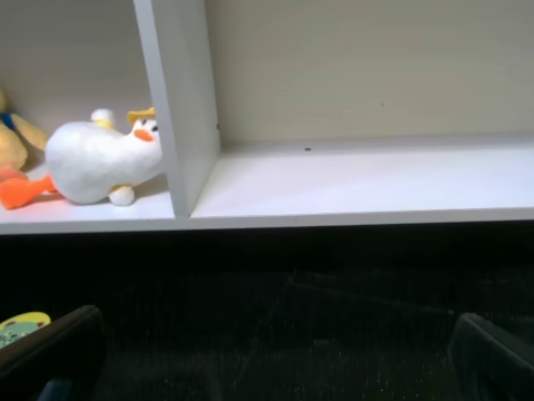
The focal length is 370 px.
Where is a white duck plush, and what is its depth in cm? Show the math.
Location: (100, 160)
Endpoints: (78, 122), (80, 202)
Size in the image = sqrt((80 - 78)**2 + (202 - 122)**2) = 80 px
Real size ~ 7.4 cm
Depth = focal length * real size / size in the image = 370 * 7.4 / 80 = 34.2 cm
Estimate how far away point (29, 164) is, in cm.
41.7
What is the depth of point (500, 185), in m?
0.339
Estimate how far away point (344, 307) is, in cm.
34.4
